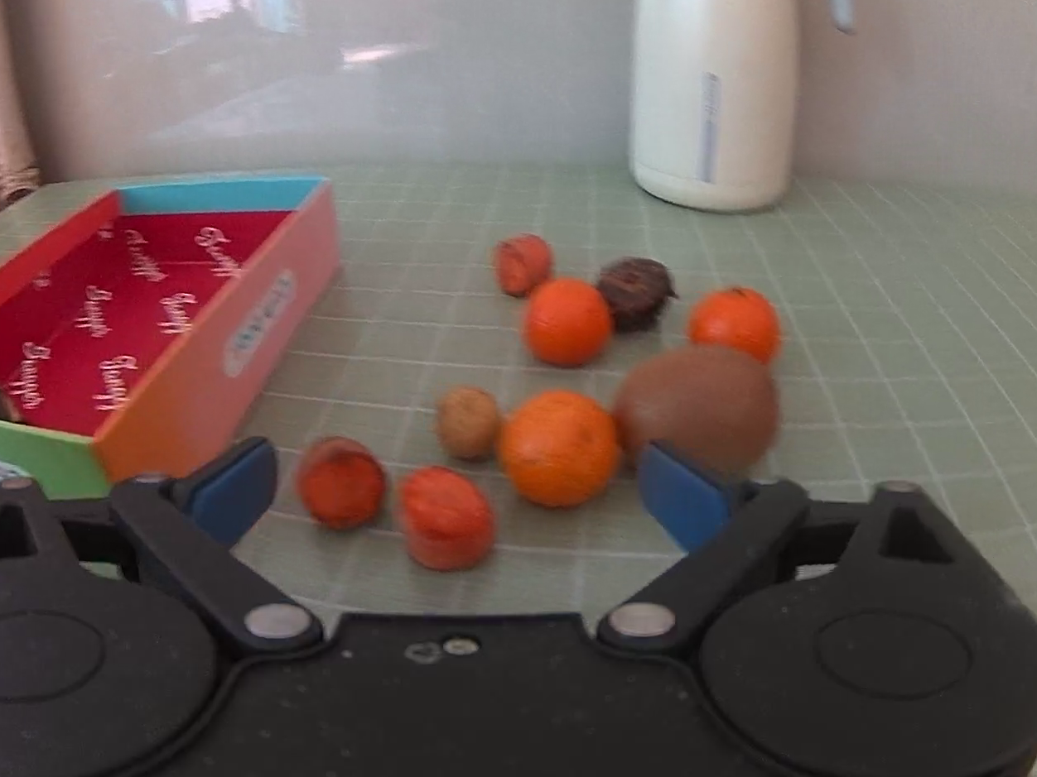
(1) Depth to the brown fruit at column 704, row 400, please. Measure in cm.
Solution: approx. 18.8 cm
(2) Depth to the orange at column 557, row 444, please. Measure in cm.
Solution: approx. 18.5 cm
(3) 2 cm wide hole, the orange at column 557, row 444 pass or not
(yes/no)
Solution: no
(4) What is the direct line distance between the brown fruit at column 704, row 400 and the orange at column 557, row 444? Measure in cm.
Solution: approx. 5.1 cm
